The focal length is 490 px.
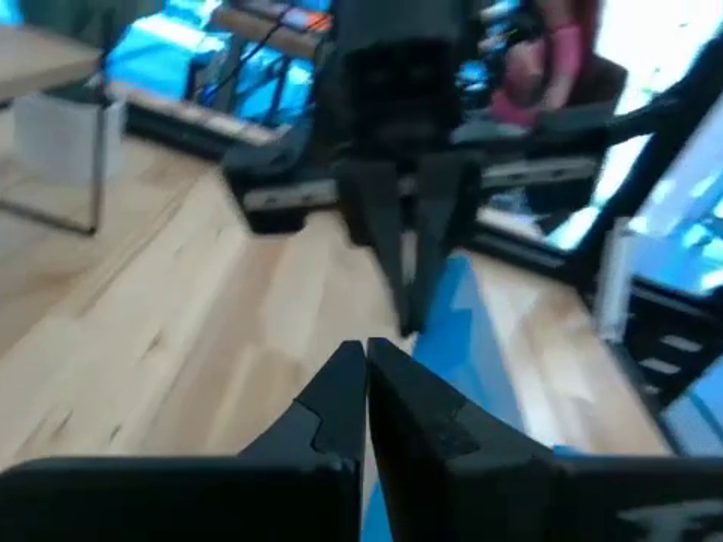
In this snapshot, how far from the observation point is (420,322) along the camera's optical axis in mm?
203

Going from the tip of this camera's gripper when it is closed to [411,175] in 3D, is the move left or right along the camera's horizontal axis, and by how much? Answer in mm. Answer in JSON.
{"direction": "right", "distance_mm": 23}

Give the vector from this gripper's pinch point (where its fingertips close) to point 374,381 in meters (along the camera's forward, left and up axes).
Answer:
(-0.022, -0.002, 0.000)

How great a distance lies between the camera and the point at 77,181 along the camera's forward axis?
1.455 ft

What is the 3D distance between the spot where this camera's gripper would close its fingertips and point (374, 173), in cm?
13.2

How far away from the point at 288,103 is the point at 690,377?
245.4cm

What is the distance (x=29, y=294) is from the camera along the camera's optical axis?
1.034ft

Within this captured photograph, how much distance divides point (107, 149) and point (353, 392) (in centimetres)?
47.4

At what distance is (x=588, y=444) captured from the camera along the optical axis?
15.70 inches

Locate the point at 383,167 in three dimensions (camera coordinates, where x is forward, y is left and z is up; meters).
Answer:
(0.227, -0.009, 0.047)

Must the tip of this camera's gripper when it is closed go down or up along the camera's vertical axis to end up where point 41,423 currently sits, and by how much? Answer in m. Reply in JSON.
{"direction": "down", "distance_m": 0.062}

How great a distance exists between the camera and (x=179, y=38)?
3272 millimetres

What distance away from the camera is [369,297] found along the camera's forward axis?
1.532 feet

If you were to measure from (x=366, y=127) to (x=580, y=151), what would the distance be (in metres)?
0.100

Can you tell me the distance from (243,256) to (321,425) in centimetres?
40.0

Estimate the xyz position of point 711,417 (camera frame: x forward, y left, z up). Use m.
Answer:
(2.248, -1.523, -0.644)

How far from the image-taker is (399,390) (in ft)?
0.261

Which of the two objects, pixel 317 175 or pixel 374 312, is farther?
pixel 374 312

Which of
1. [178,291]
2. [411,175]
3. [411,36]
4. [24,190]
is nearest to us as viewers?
[411,36]

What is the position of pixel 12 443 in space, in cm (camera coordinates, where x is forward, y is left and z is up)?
(23.1, 17.8, -8.8)

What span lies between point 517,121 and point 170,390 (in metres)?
0.248

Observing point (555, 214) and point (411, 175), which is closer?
point (411, 175)

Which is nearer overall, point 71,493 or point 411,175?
point 71,493

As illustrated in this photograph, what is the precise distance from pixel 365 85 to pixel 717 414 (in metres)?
2.662

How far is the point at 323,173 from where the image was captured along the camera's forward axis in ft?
0.795

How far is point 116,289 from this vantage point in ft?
1.151

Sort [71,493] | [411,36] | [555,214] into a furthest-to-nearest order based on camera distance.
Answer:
[555,214]
[411,36]
[71,493]
